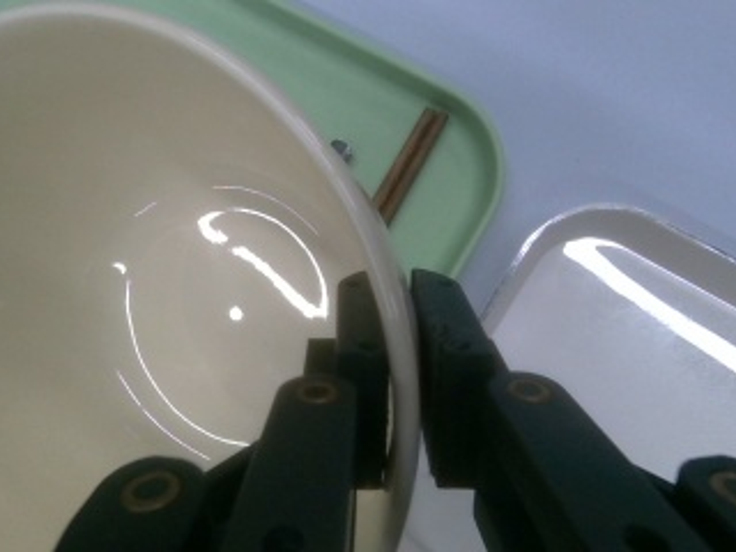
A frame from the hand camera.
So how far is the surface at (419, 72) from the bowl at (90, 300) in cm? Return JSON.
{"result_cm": 14.5}
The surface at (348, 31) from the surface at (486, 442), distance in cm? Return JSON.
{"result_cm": 18.6}
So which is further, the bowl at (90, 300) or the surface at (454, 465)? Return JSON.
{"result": "bowl at (90, 300)"}
